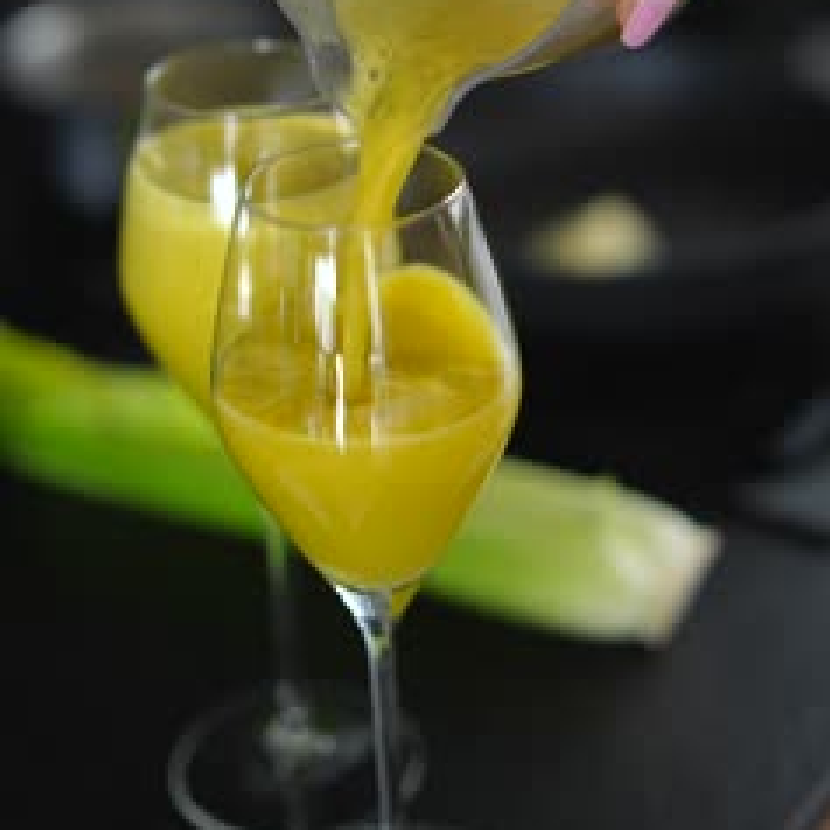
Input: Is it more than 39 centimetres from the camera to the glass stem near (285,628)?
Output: Yep
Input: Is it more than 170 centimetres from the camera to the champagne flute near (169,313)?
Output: Nope
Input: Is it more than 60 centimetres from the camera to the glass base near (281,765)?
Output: Yep
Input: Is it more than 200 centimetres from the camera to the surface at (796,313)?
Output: Nope
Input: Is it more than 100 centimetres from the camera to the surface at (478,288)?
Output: Nope
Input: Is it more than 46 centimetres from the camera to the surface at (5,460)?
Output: Yep
